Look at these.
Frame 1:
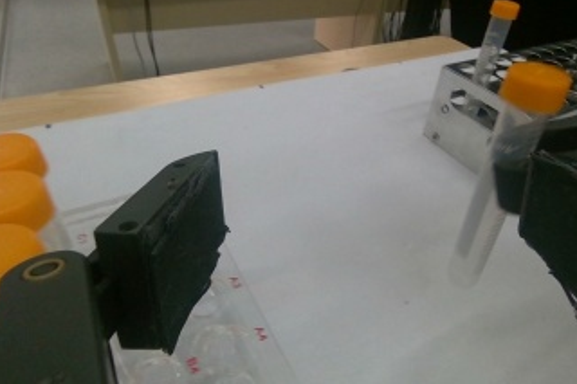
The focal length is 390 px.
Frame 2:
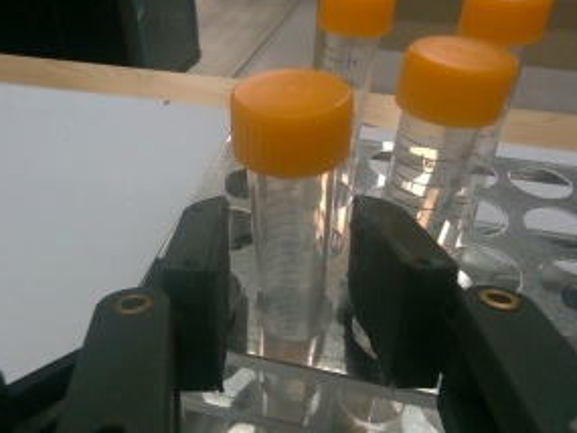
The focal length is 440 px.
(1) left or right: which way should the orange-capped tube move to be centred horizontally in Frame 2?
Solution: left
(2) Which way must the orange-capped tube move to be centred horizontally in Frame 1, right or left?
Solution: right
